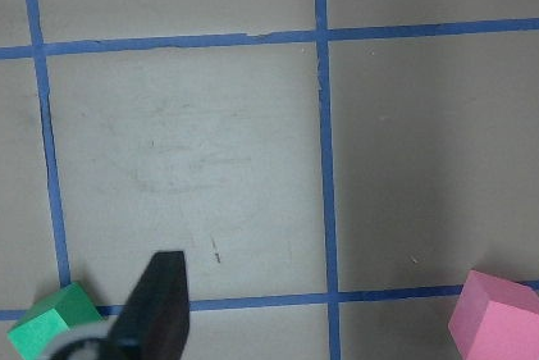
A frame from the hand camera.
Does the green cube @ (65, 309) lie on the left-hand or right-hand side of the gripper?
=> left
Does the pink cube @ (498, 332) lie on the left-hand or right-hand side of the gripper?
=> right
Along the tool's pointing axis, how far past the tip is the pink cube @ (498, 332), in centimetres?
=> 29.7 centimetres
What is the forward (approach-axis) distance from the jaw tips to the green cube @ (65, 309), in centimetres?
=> 30.3 centimetres
